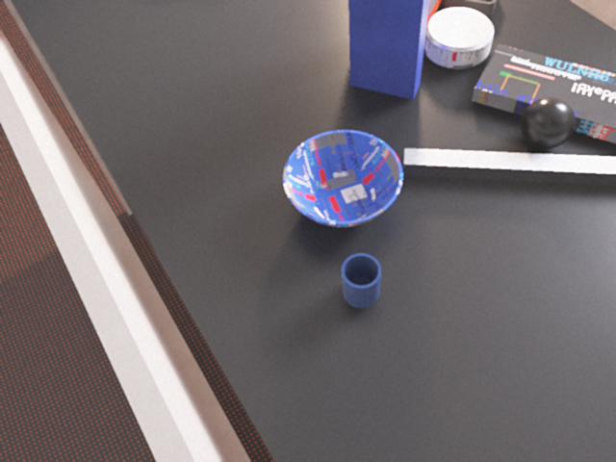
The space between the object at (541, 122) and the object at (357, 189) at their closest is 6.0 inches.
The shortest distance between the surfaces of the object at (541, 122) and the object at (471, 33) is 4.3 inches.
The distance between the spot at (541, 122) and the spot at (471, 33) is 6.8 inches.
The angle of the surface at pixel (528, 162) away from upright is 90 deg.
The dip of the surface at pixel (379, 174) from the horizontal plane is 53 deg.
